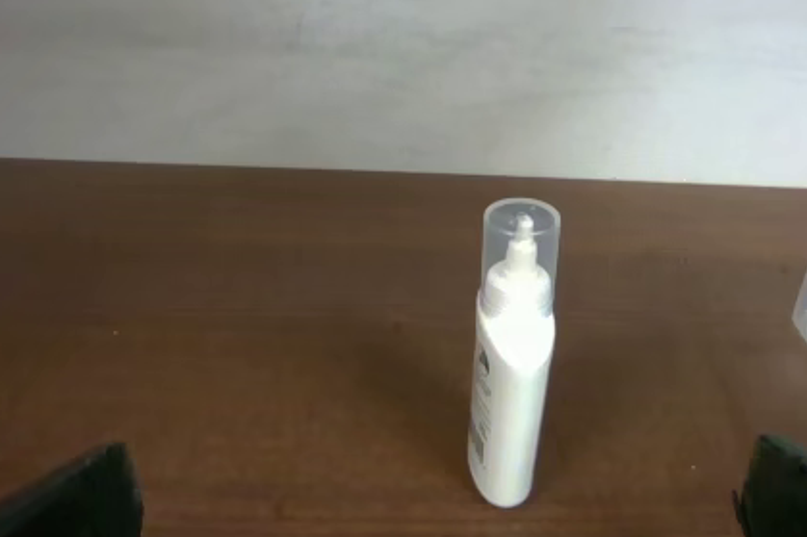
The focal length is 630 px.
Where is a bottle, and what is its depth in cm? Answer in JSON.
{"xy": [515, 324], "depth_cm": 24.5}
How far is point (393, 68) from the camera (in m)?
0.573
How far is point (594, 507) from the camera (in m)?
0.291
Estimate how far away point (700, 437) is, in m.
0.331
